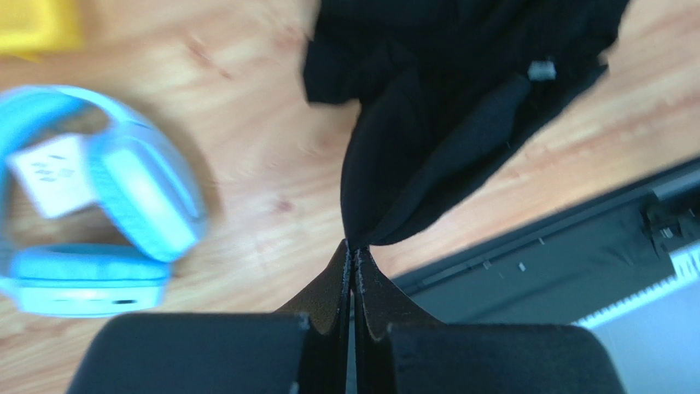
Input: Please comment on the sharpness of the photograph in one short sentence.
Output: The scene is noticeably blurred, with little fine detail visible.
Input: Compute the depth of the point at (103,121) in camera coordinates.
Output: around 34 centimetres
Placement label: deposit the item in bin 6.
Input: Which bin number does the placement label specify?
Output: The placement label specifies bin 6.
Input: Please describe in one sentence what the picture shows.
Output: The picture shows a blurred view of a wooden surface with light blue headphones on the left, a dark fabric item near the top centre, a yellow object in the upper left corner, and dark gripper fingers at the bottom.
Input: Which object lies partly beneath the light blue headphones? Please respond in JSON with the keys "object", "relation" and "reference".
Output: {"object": "small white square item", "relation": "under", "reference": "light blue headphones"}
Input: How far is the cloth at (443,106) from where the picture was taken?
Output: around 35 centimetres
